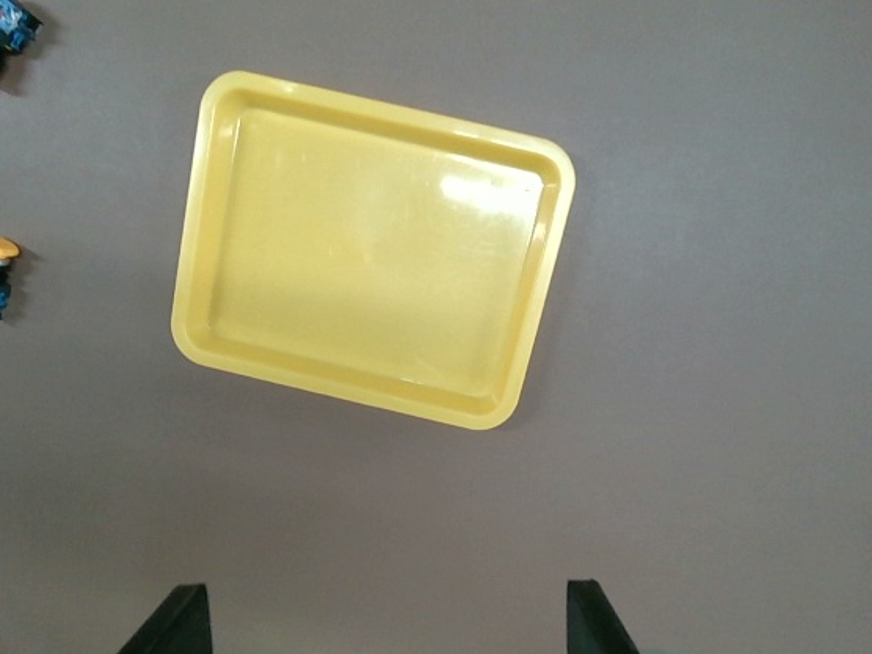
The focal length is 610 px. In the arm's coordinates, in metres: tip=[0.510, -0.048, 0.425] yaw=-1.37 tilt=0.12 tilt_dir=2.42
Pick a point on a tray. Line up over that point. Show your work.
Tray: at (370, 242)
Where the gripper would land: (455, 350)
Error right in the image ≈ -0.077 m
Error up in the image ≈ 0.101 m
Image right, in the arm's axes = (cos(yaw), sin(yaw)) = (cos(-1.37), sin(-1.37)) = (0.199, -0.980)
Image up, in the arm's axes = (-sin(yaw), cos(yaw)) = (0.980, 0.199)
Move = error right * image right + error up * image up = -0.077 * (0.199, -0.980) + 0.101 * (0.980, 0.199) = (0.084, 0.096) m
Target = tip + move = (0.510, -0.048) + (0.084, 0.096) = (0.594, 0.048) m
Length of the move = sqrt(0.084^2 + 0.096^2) = 0.128 m
Lined up before moving (within 0.02 m)? 0.128 >= 0.02, so no
